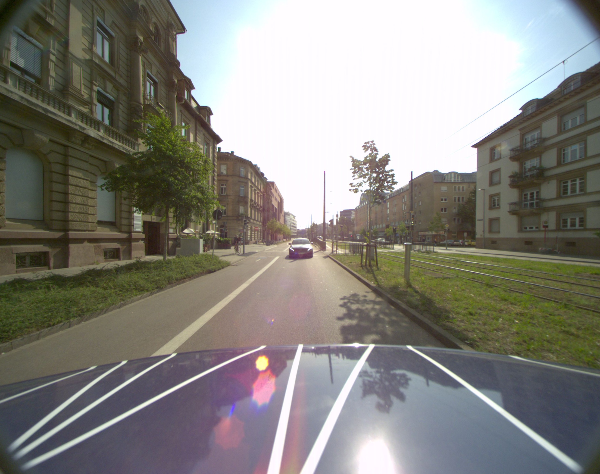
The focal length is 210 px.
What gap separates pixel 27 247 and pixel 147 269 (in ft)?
16.6

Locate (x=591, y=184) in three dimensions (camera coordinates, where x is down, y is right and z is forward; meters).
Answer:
(-4.80, 25.26, 18.32)

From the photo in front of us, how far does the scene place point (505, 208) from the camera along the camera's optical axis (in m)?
26.2

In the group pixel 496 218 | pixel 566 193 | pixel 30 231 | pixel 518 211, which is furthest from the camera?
pixel 496 218

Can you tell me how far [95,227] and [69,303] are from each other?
28.9ft

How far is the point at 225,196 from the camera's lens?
38.2m

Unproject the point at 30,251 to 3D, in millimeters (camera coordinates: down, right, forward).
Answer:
(464, -10625, 8277)

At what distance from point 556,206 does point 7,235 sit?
3847 cm

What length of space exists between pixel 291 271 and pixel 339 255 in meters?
7.32

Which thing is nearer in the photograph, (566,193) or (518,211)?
(566,193)

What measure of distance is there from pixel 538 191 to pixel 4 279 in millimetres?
39716

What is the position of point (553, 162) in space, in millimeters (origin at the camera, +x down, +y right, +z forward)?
(-7705, 25346, 21168)

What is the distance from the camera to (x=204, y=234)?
75.1 feet

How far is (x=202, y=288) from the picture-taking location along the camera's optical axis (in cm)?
717

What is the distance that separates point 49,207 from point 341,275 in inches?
501

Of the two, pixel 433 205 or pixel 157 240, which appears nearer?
pixel 157 240

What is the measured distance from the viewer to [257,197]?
48.0m

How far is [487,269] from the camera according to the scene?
35.1ft

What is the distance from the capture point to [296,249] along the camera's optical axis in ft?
50.4

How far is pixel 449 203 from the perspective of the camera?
53698mm

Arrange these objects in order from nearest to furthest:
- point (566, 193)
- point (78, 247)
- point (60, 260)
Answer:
1. point (60, 260)
2. point (78, 247)
3. point (566, 193)

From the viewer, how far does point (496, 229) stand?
27.7 metres

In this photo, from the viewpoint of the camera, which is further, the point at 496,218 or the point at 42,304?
the point at 496,218
